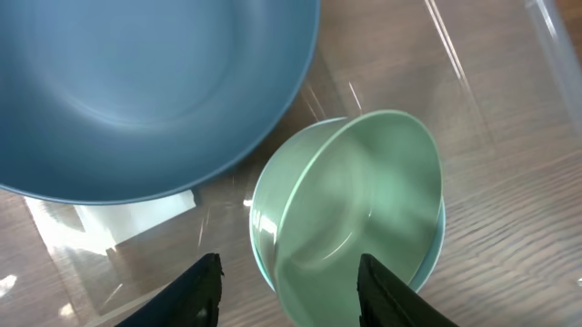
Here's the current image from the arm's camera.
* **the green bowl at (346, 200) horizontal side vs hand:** Right.
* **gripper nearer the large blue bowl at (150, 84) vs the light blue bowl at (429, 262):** The light blue bowl.
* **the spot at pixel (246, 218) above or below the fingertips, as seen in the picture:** Above.
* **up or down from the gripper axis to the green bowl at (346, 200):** Down.
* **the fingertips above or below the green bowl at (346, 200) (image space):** Below.
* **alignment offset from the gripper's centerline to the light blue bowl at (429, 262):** 82 millimetres to the right, 56 millimetres down.
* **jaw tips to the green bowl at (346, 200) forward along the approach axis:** 96 millimetres.
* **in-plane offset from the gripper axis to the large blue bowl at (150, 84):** 89 millimetres to the left, 35 millimetres up.
